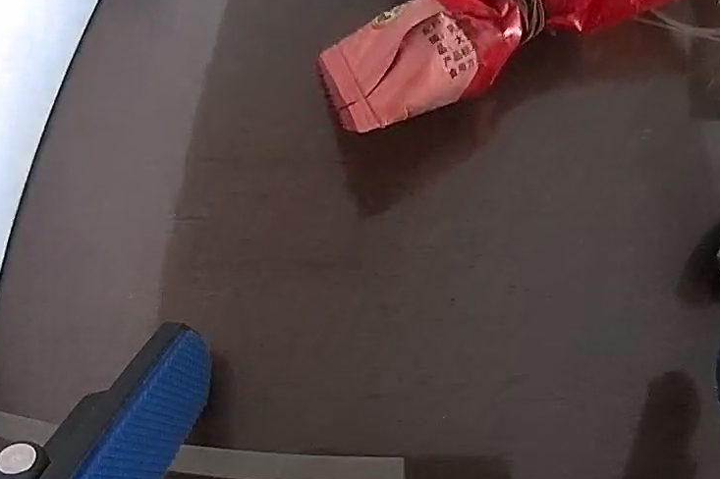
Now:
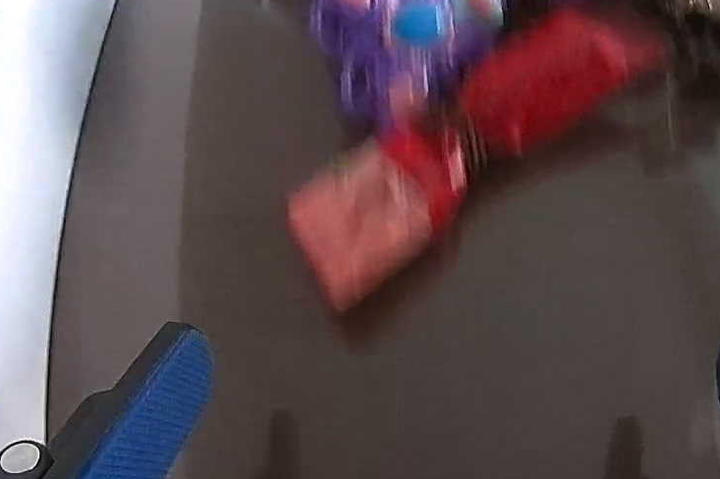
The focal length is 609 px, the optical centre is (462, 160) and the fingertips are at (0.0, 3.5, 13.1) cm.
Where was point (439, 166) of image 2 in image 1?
[494, 27]
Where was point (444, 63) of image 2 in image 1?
out of view
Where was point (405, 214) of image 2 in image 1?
[450, 63]
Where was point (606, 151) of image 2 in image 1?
[657, 68]
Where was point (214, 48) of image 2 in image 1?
out of view
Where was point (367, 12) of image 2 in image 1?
out of view
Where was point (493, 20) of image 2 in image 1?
out of view
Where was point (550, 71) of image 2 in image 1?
out of view
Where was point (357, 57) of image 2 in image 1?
out of view
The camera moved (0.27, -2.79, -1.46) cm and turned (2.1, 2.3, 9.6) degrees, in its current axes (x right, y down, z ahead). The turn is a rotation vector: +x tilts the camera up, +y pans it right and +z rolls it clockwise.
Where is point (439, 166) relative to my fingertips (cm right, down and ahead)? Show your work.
Same point in image 1: (494, 27)
Lens distortion: small
Without the rotation = (494, 27) rotated by (-2.1, -2.3, -9.6) degrees = (449, 49)
Disparity in y = 49 - 166 = -117 px
Pixels from centre = 49 - 160 = -111 px
Depth = (focal length * move down - pixels from centre * move ahead) / disparity = (609 * (-2.79) - (-111) * (-1.46)) / (-117) = (-1699.11 - 162.06) / (-117) = -1861.17 / (-117) = 15.9 cm
Right of the camera = (x - centre x) * depth / focal length = (439 - 462) * 15.9 / 609 = -0.6 cm
Down from the camera = (y - centre y) * depth / focal length = (166 - 160) * 15.9 / 609 = 0.2 cm
Offset = (right, down, depth) - fingertips = (-0.6, 0.2, 15.9) - (0.0, 3.5, 13.1) = (-0.6, -3.3, 2.8) cm
Would the fingertips close on that exact spot? no
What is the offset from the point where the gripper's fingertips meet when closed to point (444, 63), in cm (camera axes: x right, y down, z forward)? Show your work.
Same point in image 1: out of view, so can't triangulate
Depth by eye ≈ 17.6 cm
Right of the camera = (x - centre x) * depth / focal length = (444 - 462) * 17.6 / 609 = -0.5 cm
Down from the camera = (y - centre y) * depth / focal length = (63 - 160) * 17.6 / 609 = -2.8 cm
Offset = (right, down, depth) - fingertips = (-0.5, -2.8, 17.6) - (0.0, 3.5, 13.1) = (-0.5, -6.3, 4.5) cm
Would the fingertips close on that exact spot? no
